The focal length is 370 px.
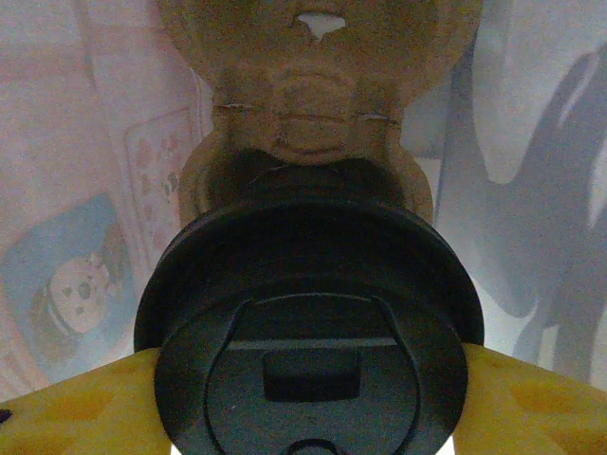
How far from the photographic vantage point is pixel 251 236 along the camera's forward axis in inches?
3.17

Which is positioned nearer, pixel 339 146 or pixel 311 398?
pixel 311 398

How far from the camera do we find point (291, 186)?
84 millimetres

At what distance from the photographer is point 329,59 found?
10.3cm

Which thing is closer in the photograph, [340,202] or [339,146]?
[340,202]

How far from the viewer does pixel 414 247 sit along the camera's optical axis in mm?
83

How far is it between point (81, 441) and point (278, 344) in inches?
1.35

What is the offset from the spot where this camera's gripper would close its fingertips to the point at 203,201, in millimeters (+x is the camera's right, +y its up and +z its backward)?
(-33, 44, -24)

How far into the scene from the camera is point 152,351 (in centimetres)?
8.9

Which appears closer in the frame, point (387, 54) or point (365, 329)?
point (365, 329)

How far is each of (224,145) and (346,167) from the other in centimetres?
3.8

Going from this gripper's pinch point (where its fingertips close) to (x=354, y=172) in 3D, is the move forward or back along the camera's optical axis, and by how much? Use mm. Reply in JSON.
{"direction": "forward", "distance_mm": 23}

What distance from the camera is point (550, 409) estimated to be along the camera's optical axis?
0.071 metres

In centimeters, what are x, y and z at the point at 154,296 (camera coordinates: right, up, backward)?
(-3.5, -1.6, -8.5)

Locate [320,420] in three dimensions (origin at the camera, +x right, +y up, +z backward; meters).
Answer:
(0.003, -0.040, -0.077)

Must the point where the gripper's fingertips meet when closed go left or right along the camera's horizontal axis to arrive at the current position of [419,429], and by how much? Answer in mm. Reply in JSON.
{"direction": "right", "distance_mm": 24}

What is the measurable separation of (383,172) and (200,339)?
2.94 inches

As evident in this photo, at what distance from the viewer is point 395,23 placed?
104mm

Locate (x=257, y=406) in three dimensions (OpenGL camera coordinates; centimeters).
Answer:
(-1.0, -3.7, -7.6)

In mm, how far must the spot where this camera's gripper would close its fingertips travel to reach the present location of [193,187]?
64

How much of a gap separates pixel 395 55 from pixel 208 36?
53mm

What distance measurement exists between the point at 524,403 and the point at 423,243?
0.035 meters

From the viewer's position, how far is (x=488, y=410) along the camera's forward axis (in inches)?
2.74

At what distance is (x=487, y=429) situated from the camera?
2.77 inches

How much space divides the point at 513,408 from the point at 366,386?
0.086 ft
